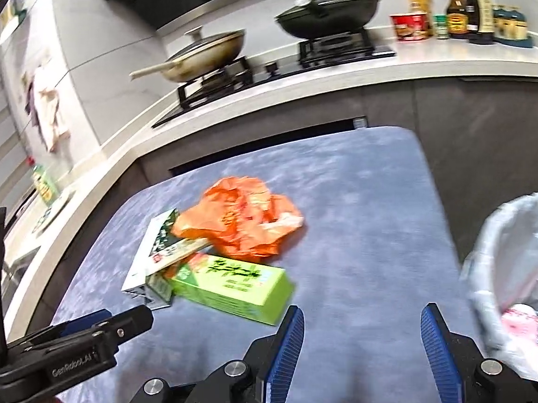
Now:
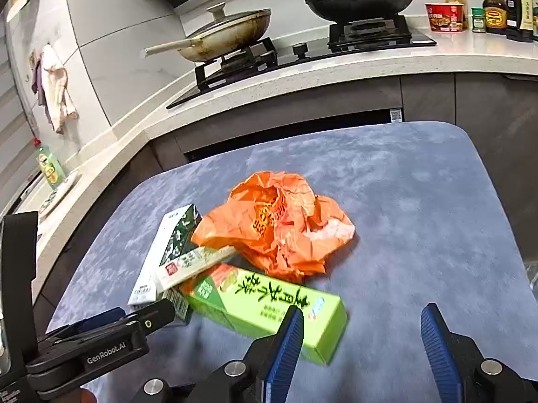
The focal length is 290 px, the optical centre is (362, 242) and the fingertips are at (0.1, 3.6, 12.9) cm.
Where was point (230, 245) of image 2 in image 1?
[203, 237]
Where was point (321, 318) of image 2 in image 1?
[266, 284]
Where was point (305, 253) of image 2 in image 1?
[259, 239]
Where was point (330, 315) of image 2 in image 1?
[274, 282]
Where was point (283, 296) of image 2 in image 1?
[242, 271]
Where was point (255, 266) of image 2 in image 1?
[223, 252]
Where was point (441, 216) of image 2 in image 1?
[377, 205]
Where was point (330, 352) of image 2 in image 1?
[276, 313]
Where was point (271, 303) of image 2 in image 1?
[232, 277]
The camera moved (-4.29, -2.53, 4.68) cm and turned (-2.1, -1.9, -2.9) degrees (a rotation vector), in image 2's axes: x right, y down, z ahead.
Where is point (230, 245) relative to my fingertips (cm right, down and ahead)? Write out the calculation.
Match in image 1: (203, 237)
Lens distortion: too large to triangulate
Depth by eye ≈ 20.8 cm
Right of the camera ≈ -10.2 cm
Down from the camera ≈ 0.3 cm
From the fingertips = (right, down, depth) − fingertips = (-10.2, 0.3, 20.8) − (0.1, 3.6, 12.9) = (-10.3, -3.3, 7.9) cm
Would closing now pinch that exact spot? no
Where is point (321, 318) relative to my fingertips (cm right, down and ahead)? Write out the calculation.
Match in image 1: (266, 284)
Lens distortion: small
Corrected for the turn = (266, 284) rotated by (2.1, 1.9, 2.9) degrees = (275, 268)
Disparity in y = 268 − 318 = -50 px
Pixels from centre = 268 − 242 = 26 px
Depth = (focal length × move down − pixels from centre × move ahead) ÷ disparity = (290 × (-2.53) − 26 × 4.68) ÷ (-50) = (-733.7 − 121.68) ÷ (-50) = -855.38 ÷ (-50) = 17.1 cm
Right of the camera = (x − centre x) × depth ÷ focal length = (321 − 362) × 17.1 ÷ 290 = -2.4 cm
Down from the camera = (y − centre y) × depth ÷ focal length = (318 − 242) × 17.1 ÷ 290 = 4.5 cm
From the fingertips = (right, down, depth) − fingertips = (-2.4, 4.5, 17.1) − (0.1, 3.6, 12.9) = (-2.5, 0.9, 4.2) cm
Would closing now pinch that exact spot? no
